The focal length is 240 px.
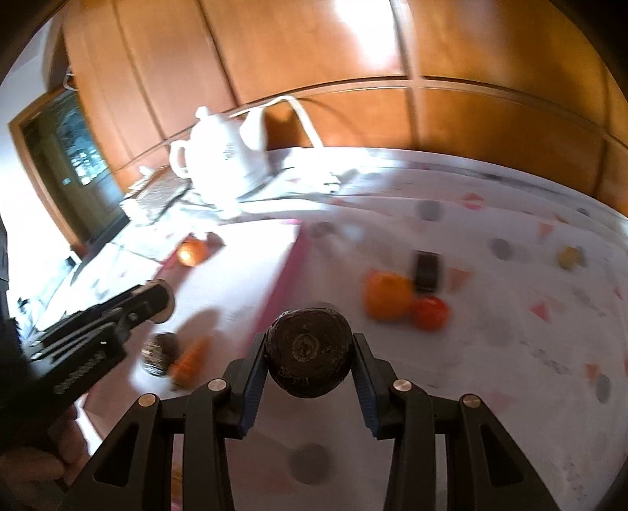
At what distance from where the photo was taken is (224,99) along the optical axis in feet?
1.430

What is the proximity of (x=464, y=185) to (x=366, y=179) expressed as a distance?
0.159 metres

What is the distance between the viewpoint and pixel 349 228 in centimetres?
27.2

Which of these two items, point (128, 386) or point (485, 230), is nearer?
point (128, 386)

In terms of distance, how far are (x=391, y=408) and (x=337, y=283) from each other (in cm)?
16.4

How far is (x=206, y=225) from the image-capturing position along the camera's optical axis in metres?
0.386

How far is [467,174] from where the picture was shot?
306 millimetres

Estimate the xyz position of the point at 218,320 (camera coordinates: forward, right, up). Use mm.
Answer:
(229, -91, -46)

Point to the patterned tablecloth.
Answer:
(530,334)

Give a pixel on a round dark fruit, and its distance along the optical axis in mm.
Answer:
(308, 350), 104 mm

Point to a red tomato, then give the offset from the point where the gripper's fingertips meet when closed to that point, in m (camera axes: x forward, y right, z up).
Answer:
(431, 313), offset (0.036, 0.091, 0.008)

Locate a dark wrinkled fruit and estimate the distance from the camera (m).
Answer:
(160,353), 0.187 m

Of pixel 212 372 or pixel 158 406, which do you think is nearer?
pixel 158 406

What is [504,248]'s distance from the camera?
0.670 ft

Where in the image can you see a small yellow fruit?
(570, 256)

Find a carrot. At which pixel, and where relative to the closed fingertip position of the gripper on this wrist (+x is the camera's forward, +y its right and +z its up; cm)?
(188, 360), offset (5.8, -10.8, -4.0)

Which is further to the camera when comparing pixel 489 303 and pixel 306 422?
pixel 489 303

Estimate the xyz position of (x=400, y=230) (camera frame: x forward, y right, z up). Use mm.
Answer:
(255, 104, 50)

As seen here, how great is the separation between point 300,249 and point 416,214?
145mm

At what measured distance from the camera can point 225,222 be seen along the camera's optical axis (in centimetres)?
36.7

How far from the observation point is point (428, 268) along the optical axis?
180mm

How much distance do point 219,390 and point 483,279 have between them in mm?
236

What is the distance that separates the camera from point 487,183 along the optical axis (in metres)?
0.273
